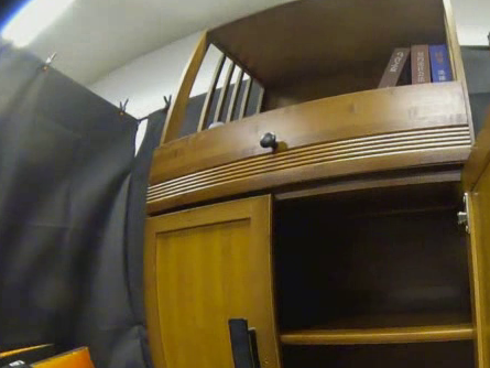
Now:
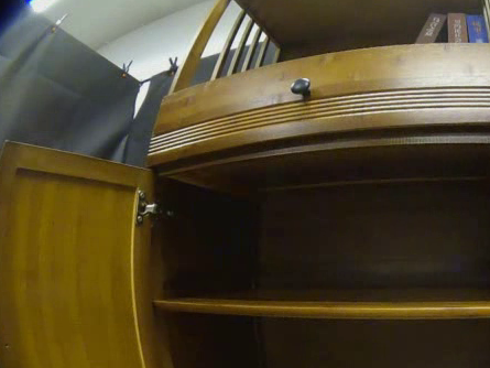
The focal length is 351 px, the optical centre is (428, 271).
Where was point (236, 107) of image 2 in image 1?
[216, 160]
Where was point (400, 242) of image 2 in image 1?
[382, 271]
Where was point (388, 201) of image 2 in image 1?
[369, 232]
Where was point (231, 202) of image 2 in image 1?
hidden
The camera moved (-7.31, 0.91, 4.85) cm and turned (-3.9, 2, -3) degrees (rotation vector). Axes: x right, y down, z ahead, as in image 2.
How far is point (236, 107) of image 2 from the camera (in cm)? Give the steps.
Match in image 1: (216, 160)
Lens distortion: too large to triangulate
Depth ≈ 41.0 cm
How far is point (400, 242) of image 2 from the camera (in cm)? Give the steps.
Match in image 1: (382, 271)
Lens distortion: small
With the camera's turn undone = (382, 271) rotated by (3.9, -2, 3) degrees = (370, 244)
Disparity in x = 370 - 400 = -30 px
Pixels from centre = 370 - 428 = -58 px
Depth = (focal length * move right - pixels from centre * move ahead) / disparity = (351 * (-7.31) - (-58) * 4.85) / (-30) = (-2565.81 - (-281.3)) / (-30) = -2284.51 / (-30) = 76.2 cm
